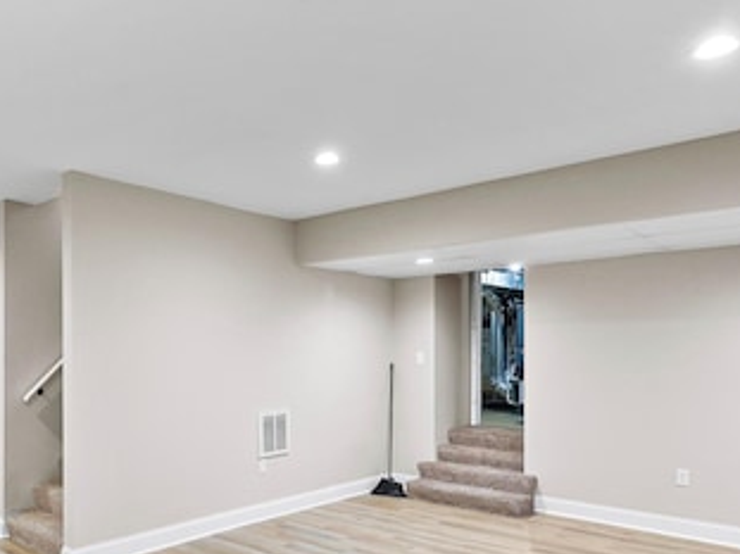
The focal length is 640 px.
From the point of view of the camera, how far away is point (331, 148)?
12.9 feet

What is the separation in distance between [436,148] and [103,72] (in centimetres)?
200

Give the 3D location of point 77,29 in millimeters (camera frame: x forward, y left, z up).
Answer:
(2358, 1099, 916)

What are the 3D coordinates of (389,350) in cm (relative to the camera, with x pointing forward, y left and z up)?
(702, -16, -82)

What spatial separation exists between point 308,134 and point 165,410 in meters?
2.23

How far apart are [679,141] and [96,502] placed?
4147 millimetres

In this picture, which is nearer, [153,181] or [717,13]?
[717,13]

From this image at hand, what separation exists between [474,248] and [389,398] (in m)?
2.42

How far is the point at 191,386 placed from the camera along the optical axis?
4689 mm

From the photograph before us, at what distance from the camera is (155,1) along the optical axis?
223 centimetres

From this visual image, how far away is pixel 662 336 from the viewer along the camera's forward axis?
561 cm

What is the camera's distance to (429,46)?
9.03 ft

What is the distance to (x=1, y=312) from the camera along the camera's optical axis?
15.0 ft

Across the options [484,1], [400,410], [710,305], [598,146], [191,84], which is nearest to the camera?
[484,1]

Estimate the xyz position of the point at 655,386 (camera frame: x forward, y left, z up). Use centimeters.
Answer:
(558, -220, -92)

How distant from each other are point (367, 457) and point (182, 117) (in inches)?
171

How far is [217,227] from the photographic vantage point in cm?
509

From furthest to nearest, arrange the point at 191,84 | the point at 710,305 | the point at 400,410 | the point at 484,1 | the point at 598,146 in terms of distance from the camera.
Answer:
1. the point at 400,410
2. the point at 710,305
3. the point at 598,146
4. the point at 191,84
5. the point at 484,1

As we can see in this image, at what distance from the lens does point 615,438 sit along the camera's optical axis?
5671mm

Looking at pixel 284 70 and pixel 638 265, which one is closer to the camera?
pixel 284 70

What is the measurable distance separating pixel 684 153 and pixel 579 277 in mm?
1993

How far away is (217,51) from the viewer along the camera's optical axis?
8.60 feet

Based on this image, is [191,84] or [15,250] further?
[15,250]
